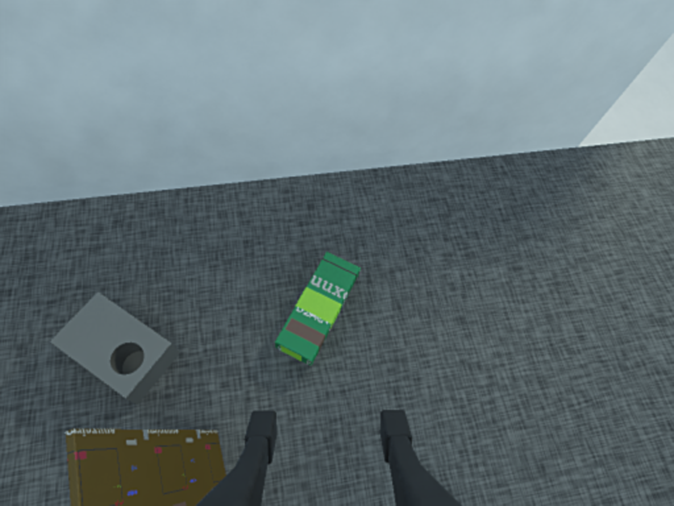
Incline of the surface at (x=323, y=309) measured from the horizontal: 0°
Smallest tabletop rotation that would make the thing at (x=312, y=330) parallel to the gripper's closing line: 63°
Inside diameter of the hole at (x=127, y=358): 1.1 inches
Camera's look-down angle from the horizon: 63°
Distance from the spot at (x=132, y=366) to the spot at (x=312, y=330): 6.5 inches
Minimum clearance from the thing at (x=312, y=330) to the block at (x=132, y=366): 3.5 inches
